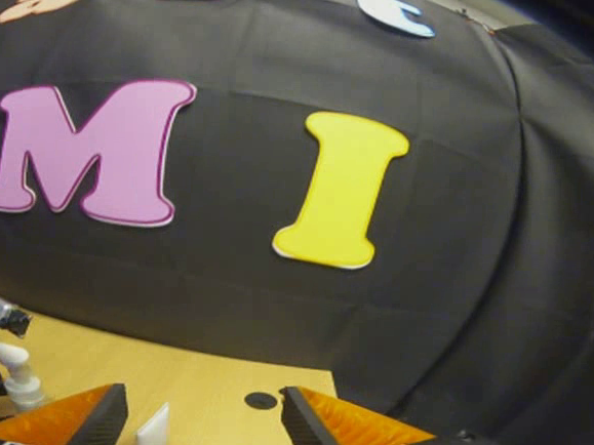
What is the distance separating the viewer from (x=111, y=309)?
472 mm

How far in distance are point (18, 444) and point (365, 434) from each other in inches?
4.70

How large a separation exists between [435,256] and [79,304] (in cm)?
67.7

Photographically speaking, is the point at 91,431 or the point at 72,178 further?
the point at 72,178

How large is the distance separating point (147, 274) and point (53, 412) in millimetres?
419

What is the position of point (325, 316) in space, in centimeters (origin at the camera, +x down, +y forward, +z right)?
(18.0, 52.1, 5.6)

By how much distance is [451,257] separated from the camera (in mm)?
526

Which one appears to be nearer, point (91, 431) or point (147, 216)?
point (91, 431)

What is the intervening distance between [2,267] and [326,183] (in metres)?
0.647

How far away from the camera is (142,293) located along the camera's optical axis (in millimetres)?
468

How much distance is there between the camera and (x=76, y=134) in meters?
0.377

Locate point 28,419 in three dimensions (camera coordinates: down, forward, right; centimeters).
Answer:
(7.8, 5.5, -9.3)

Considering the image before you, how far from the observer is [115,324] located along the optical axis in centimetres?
48.0

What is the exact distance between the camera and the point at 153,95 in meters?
0.390

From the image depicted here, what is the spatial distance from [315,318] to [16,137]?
0.650 m

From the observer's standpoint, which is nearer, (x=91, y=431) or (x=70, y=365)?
(x=91, y=431)

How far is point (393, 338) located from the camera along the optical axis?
556 millimetres

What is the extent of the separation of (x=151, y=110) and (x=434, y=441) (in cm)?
49.4

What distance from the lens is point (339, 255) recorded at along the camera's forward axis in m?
0.491

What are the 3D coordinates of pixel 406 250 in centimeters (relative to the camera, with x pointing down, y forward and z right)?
(4.3, 50.9, 19.4)

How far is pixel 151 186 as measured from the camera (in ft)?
1.380
